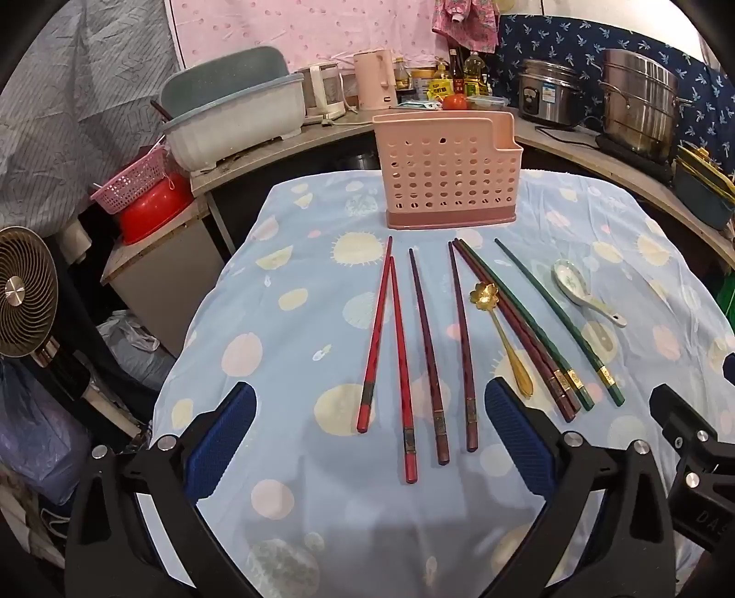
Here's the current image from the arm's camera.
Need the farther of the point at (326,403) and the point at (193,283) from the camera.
The point at (193,283)
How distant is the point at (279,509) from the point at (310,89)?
103.8 centimeters
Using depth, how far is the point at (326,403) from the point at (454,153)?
29.2 centimeters
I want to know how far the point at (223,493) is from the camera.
15.2 centimeters
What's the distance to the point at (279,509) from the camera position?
14.6 centimeters
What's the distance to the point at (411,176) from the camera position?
31.5 centimeters
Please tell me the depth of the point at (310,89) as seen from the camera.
74.0 centimeters
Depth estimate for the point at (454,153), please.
28.6 centimeters
